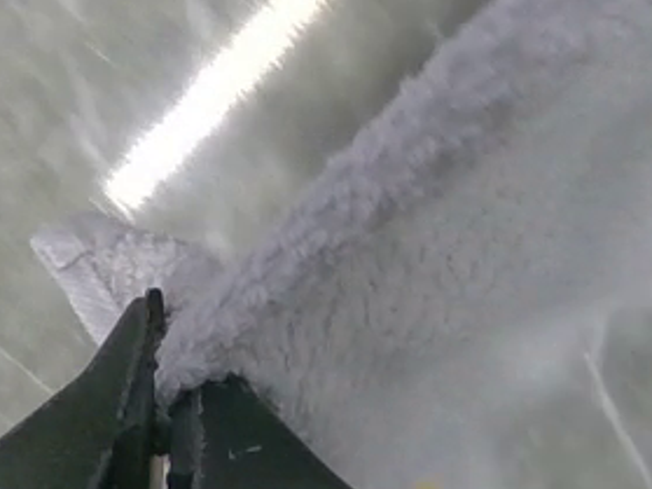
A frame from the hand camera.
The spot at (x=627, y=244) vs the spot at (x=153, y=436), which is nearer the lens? Looks like the spot at (x=153, y=436).
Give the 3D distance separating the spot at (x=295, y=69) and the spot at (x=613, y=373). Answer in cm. Close to 14.8 centimeters.
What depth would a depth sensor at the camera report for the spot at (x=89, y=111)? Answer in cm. Close to 31.2 centimeters.
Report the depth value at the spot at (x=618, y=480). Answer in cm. About 33.3 centimeters.
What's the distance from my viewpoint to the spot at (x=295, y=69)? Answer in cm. 30.2 centimeters, roughly.
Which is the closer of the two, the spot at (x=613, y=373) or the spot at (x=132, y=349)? Closer: the spot at (x=132, y=349)
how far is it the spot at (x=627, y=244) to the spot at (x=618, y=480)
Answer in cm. Estimated: 9.0 centimeters.
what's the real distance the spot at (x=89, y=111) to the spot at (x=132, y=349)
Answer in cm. Estimated: 21.1 centimeters.
